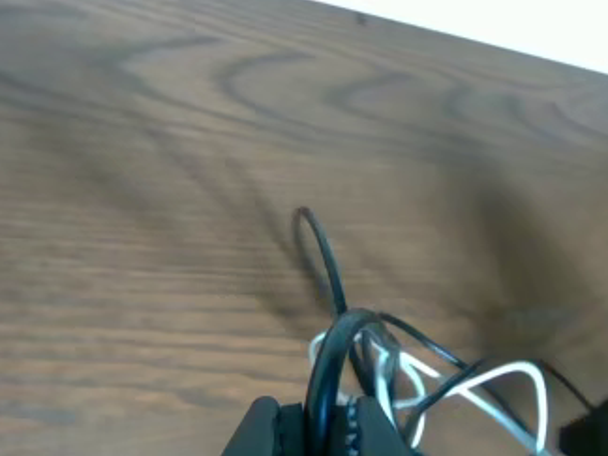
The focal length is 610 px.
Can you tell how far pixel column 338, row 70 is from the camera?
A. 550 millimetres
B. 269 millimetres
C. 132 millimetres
A.

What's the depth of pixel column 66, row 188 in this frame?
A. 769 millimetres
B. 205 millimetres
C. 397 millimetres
C.

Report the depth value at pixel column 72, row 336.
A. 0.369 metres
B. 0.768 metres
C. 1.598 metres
A.

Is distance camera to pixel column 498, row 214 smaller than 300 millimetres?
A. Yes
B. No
B.

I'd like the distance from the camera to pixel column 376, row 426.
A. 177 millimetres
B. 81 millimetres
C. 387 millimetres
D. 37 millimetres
B.

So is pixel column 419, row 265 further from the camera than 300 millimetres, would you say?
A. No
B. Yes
B.

